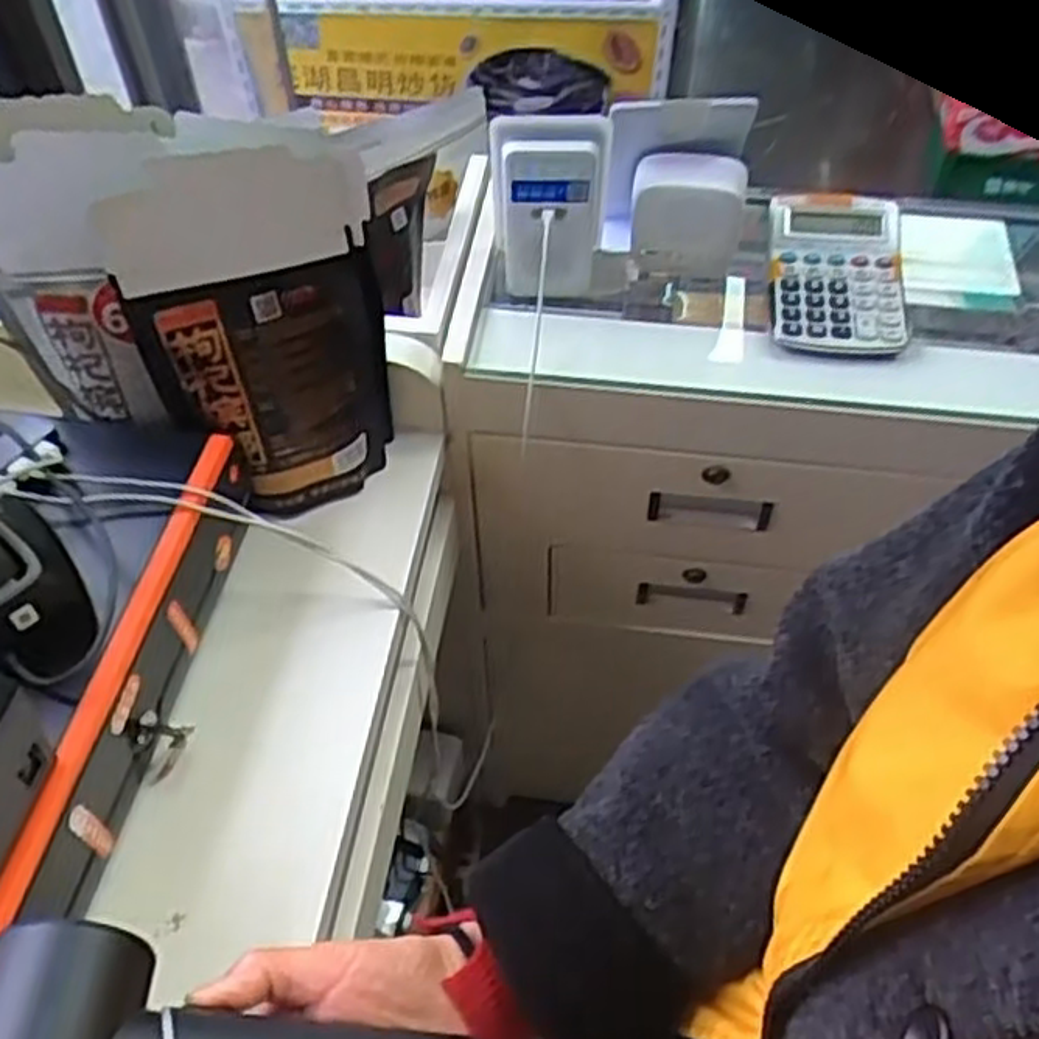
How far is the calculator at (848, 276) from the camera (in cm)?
79.2
